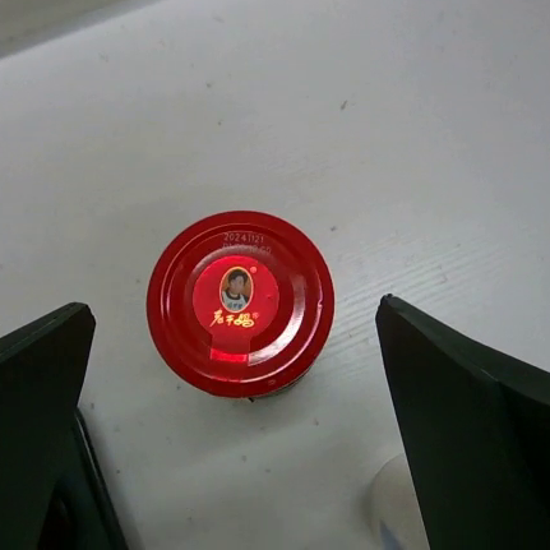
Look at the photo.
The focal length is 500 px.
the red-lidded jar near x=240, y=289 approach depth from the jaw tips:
2 cm
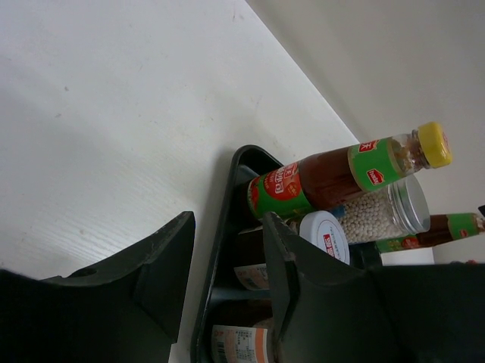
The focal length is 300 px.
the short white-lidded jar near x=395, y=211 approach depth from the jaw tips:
7 cm
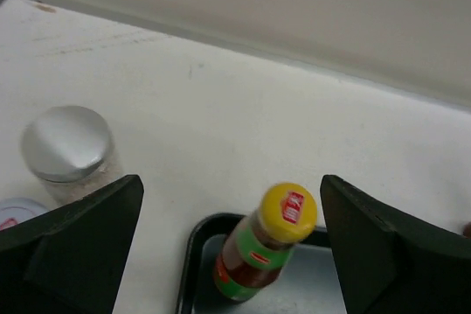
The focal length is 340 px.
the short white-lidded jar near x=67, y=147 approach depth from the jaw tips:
6 cm
